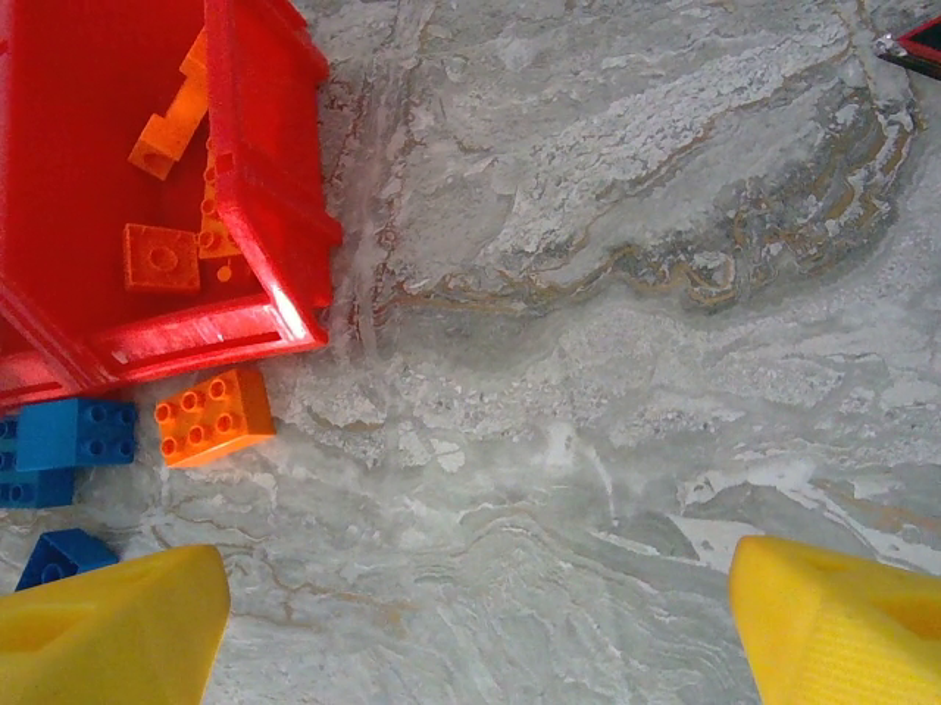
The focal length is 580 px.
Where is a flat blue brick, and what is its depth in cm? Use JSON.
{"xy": [65, 438], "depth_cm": 26.6}
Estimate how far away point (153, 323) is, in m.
0.242
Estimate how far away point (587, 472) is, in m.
0.220
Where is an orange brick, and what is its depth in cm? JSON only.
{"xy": [216, 414], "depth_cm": 25.6}
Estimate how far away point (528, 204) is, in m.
0.245
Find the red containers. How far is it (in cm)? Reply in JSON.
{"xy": [265, 147], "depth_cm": 22.5}
